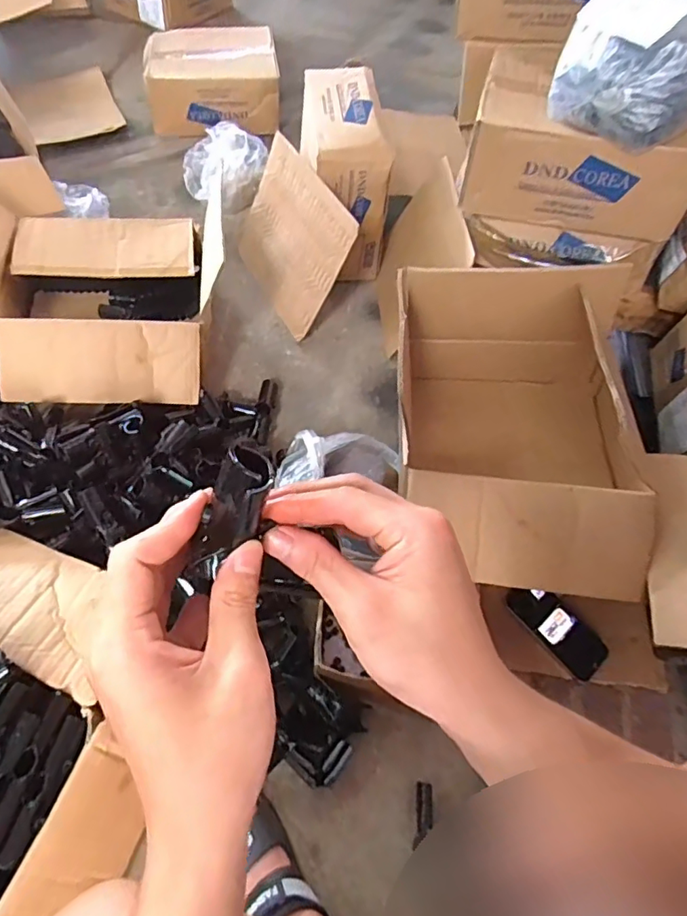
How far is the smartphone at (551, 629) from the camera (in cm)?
77.0
